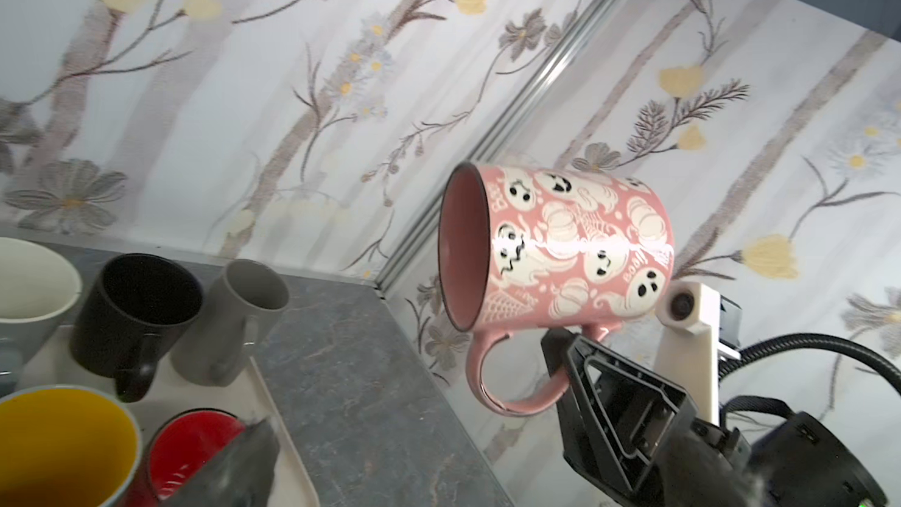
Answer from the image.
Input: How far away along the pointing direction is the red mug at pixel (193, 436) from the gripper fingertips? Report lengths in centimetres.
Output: 15.2 centimetres
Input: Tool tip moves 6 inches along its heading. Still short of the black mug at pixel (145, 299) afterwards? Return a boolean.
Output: true
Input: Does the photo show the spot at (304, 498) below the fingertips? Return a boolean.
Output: true
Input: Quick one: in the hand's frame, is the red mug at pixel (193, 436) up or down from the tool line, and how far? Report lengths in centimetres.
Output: 21.3 centimetres down
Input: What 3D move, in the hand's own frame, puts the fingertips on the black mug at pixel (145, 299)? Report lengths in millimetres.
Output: 317 millimetres left, 169 millimetres down and 259 millimetres forward
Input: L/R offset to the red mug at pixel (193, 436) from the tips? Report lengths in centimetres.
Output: 21.9 centimetres left
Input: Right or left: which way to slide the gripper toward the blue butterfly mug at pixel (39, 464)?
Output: left
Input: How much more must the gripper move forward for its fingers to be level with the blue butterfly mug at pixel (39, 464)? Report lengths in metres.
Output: 0.096 metres
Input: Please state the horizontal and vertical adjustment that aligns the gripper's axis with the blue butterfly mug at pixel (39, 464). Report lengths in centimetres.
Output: 26.4 centimetres left and 15.8 centimetres down
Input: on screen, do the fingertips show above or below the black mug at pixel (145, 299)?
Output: below
